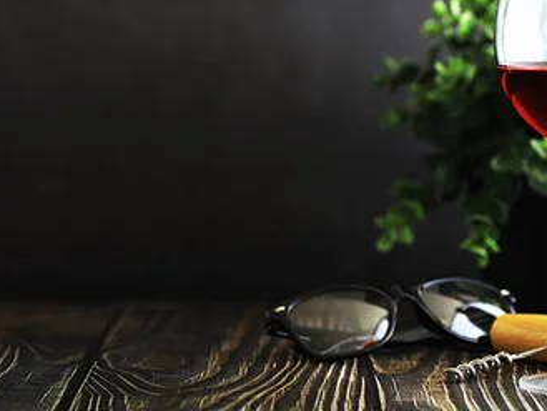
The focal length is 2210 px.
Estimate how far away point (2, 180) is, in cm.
142.0
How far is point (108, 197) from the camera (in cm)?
142.0
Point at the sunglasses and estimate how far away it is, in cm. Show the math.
Pixel: (378, 315)
Endpoints: (268, 325), (511, 305)
Span in the image = sqrt((511 - 268)**2 + (325 - 305)**2) = 244 px
Actual span ~ 13.0 cm
Distance = focal length * actual span / span in the image = 2210 * 13.0 / 244 = 117.7 cm
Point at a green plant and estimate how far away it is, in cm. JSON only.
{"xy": [486, 113], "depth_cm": 125.3}
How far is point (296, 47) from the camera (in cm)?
141.3
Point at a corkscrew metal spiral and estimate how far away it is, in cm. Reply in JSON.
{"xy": [491, 363], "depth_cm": 112.2}
